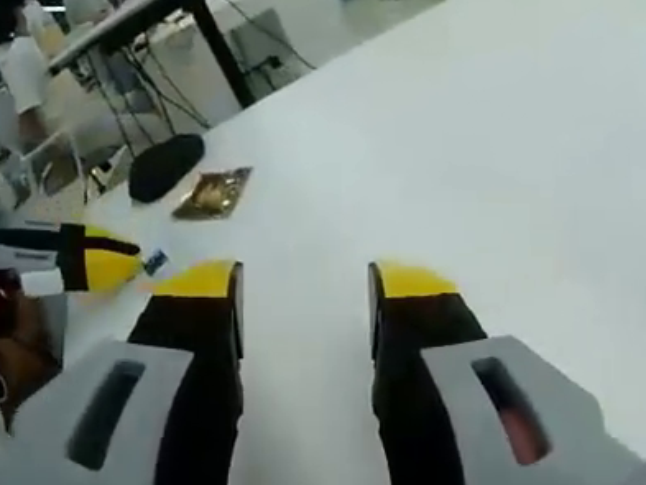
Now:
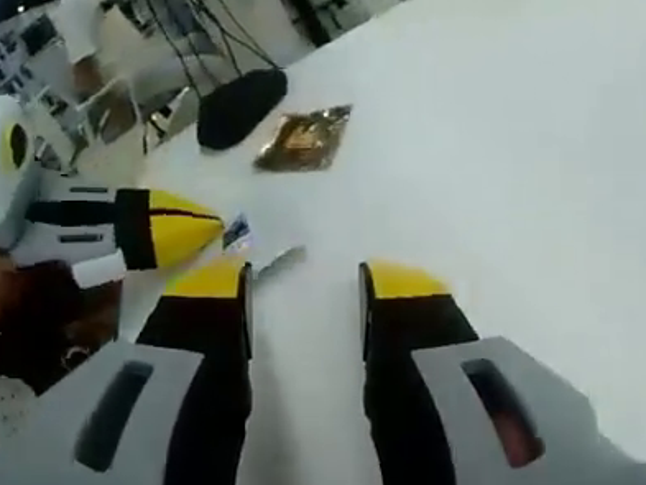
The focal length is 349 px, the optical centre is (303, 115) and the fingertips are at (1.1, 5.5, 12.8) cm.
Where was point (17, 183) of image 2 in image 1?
out of view
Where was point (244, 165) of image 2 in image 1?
[165, 215]
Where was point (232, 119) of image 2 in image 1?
[158, 176]
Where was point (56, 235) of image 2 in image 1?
[12, 252]
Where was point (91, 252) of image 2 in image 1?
[39, 266]
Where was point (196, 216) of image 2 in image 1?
[123, 251]
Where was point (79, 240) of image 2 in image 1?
[30, 257]
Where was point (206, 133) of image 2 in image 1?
[136, 188]
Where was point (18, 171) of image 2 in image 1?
out of view
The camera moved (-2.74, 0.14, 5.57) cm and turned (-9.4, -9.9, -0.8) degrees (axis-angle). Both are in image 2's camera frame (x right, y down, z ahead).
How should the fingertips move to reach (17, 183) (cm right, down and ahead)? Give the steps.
Same point in image 1: out of view, so can't triangulate
Depth ≈ 13.8 cm
Right of the camera ≈ -15.4 cm
Down from the camera ≈ 3.7 cm
Offset = (right, down, depth) - fingertips = (-15.4, 3.7, 13.8) - (1.1, 5.5, 12.8) = (-16.5, -1.8, 1.0) cm
Would the fingertips close on that exact spot? no
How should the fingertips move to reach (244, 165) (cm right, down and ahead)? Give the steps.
Same point in image 1: (165, 215)
Lens distortion: too large to triangulate
Depth ≈ 25.9 cm
Right of the camera ≈ -4.5 cm
Down from the camera ≈ 3.8 cm
Offset = (right, down, depth) - fingertips = (-4.5, 3.8, 25.9) - (1.1, 5.5, 12.8) = (-5.6, -1.7, 13.1) cm
Would the fingertips close on that exact spot? no
